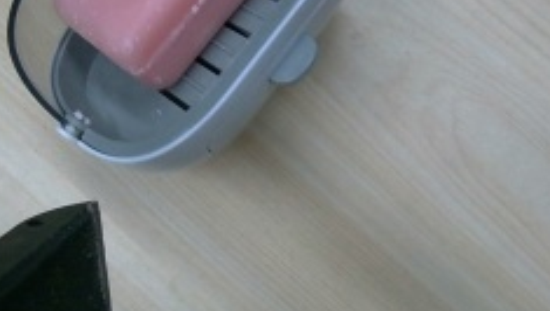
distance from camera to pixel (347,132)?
221 mm.
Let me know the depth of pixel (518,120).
219 mm.
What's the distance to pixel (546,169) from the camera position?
215 mm.
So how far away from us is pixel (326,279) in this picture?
213 mm.
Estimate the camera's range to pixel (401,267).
212 mm.
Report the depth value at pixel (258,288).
214 mm.
